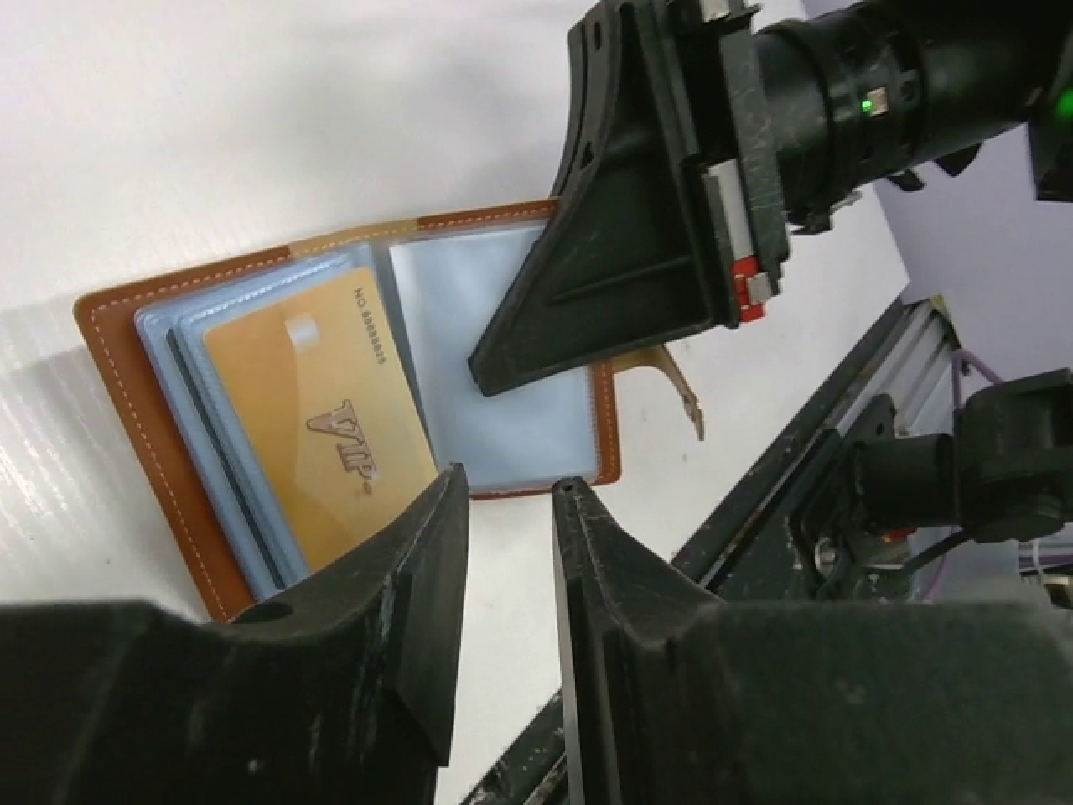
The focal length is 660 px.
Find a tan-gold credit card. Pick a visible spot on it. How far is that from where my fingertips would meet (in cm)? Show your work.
Where the fingertips would meet: at (512, 493), depth ≈ 14.9 cm
Tan-gold credit card: at (307, 364), depth ≈ 18.7 cm
Forward = object depth − fingertip depth = 18.7 − 14.9 = 3.8 cm
Right of the fingertips ≈ -6.0 cm
Down from the fingertips ≈ -3.2 cm
Distance = √(forward² + right² + down²) = √(3.8² + (-6.0)² + (-3.2)²) = 7.8 cm
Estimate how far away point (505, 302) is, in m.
0.21
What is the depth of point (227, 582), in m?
0.19
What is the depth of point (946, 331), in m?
0.67
